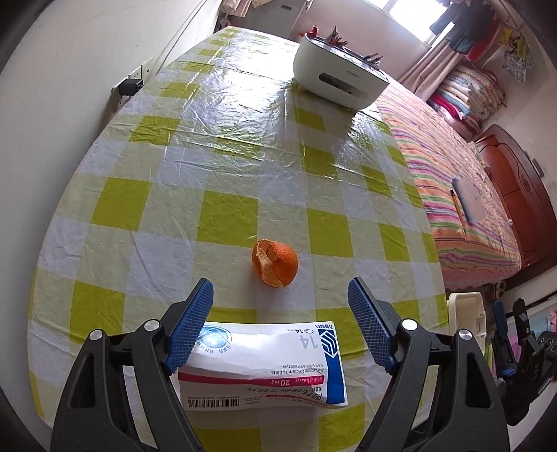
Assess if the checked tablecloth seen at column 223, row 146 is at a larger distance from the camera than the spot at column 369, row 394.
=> Yes.
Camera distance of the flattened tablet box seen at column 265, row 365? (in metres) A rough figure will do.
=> Approximately 0.11 m.
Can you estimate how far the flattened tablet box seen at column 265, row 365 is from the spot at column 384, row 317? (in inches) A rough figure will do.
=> Approximately 3 in.
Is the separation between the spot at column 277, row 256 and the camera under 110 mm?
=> No.
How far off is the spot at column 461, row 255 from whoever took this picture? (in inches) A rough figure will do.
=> Approximately 17 in.
